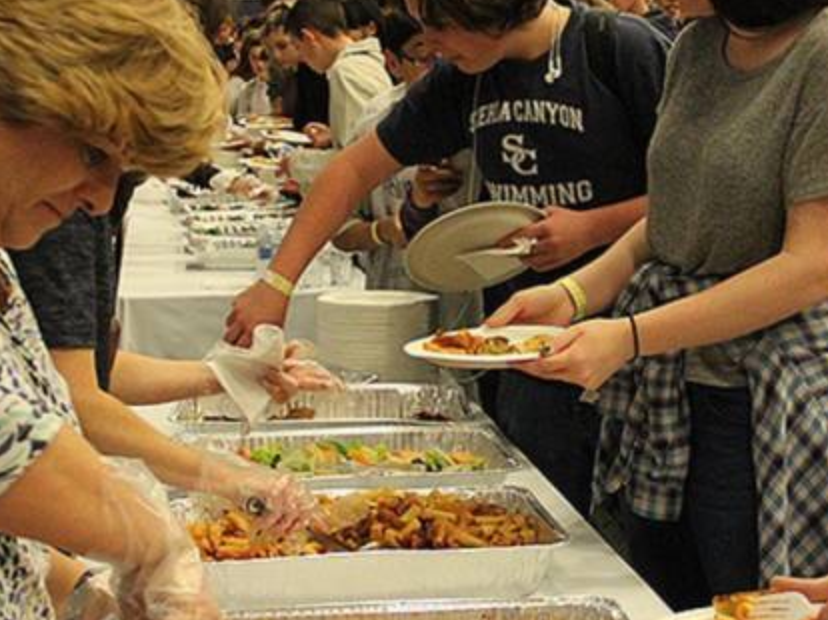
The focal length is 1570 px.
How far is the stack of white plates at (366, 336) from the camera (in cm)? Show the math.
Edges: (313, 329), (431, 329)
Real span ≈ 23.5 cm
Span in pixels = 431 - 313 = 118 px
Distance = focal length * real span / span in pixels = 1570 * 23.5 / 118 = 312.7 cm
